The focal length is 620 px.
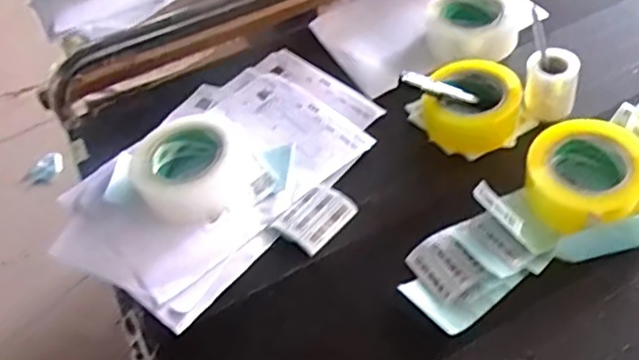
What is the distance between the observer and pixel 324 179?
71.9cm

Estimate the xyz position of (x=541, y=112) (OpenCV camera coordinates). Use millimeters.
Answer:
(261, -80, 703)

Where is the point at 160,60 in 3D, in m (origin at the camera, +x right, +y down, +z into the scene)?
(-0.226, -0.172, 0.932)

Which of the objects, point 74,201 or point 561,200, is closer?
point 561,200

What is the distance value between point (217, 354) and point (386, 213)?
22.0 cm

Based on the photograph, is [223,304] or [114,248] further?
[114,248]

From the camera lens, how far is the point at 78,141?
850 millimetres

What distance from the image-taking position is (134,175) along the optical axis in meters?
0.759

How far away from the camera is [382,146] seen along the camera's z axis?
0.738 metres

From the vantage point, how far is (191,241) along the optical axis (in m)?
0.705

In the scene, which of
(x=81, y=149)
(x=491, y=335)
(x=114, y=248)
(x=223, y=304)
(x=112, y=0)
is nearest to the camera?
(x=491, y=335)

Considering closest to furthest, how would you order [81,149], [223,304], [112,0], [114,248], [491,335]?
[491,335]
[223,304]
[114,248]
[81,149]
[112,0]

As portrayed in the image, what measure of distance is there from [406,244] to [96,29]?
564 millimetres

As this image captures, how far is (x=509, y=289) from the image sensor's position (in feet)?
1.924

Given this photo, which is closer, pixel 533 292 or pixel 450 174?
pixel 533 292

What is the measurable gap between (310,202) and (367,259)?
0.100m

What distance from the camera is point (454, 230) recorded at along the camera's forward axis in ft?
2.068

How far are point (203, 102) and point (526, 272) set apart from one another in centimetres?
48.6

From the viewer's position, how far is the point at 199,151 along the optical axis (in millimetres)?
789

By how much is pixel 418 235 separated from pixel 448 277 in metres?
0.065

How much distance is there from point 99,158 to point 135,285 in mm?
199

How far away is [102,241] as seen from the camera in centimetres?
72.8

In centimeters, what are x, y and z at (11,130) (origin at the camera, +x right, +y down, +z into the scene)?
(-105.4, -17.4, 232.0)
